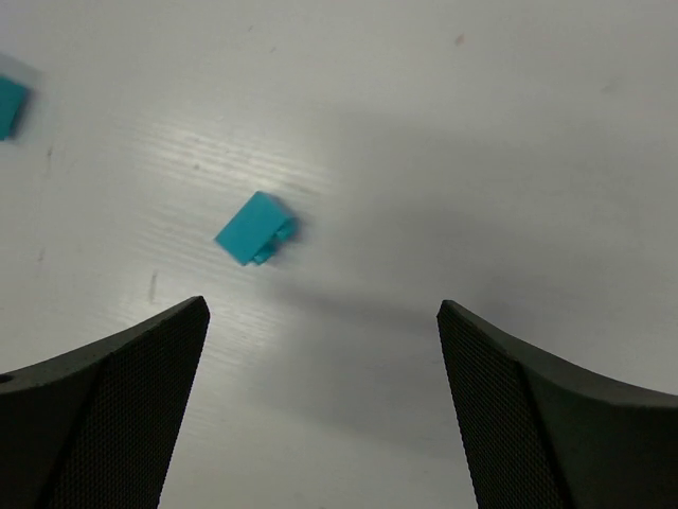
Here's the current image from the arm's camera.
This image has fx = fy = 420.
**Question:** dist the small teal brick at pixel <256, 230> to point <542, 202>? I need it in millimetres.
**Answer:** 147

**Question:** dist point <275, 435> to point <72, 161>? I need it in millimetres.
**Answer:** 186

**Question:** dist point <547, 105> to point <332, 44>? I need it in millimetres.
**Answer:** 114

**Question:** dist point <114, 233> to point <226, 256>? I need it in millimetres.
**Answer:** 62

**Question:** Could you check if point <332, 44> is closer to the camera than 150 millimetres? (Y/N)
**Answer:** N.

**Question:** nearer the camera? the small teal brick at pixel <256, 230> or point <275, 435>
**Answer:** small teal brick at pixel <256, 230>

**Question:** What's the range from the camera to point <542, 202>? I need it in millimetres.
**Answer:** 215

